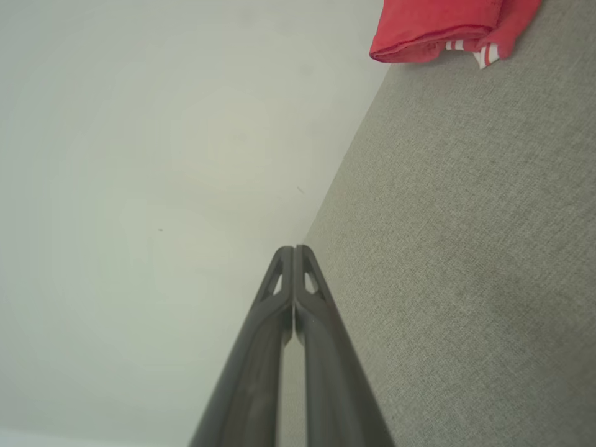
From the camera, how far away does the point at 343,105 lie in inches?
22.72

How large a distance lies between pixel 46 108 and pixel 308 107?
0.428 meters

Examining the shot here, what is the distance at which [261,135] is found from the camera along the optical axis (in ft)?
1.926

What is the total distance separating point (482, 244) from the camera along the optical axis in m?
0.172

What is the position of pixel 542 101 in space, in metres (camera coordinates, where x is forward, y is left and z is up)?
(0.169, -0.136, 0.068)

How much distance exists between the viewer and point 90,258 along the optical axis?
59.1 cm

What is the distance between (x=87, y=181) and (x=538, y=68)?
62.5cm

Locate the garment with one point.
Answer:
(447, 28)

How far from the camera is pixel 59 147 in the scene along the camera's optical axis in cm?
51.9

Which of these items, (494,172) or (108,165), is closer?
(494,172)

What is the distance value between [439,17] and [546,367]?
0.789 feet

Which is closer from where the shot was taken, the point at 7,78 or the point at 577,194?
the point at 577,194

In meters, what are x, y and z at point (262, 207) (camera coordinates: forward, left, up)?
(0.640, 0.076, 0.033)

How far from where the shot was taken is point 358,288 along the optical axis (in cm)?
27.7

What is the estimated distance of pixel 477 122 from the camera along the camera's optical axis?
21.0 centimetres

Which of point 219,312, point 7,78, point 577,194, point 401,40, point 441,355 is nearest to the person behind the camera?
point 577,194

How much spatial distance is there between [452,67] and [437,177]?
108 millimetres

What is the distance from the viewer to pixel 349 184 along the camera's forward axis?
393 millimetres
